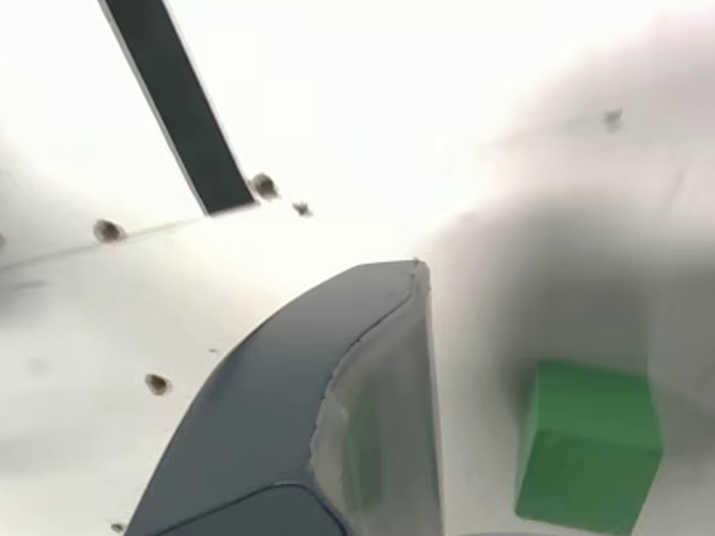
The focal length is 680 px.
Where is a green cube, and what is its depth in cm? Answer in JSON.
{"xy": [592, 450], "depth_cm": 20.5}
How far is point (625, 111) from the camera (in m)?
0.191
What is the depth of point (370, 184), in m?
0.215
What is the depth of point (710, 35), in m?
0.178
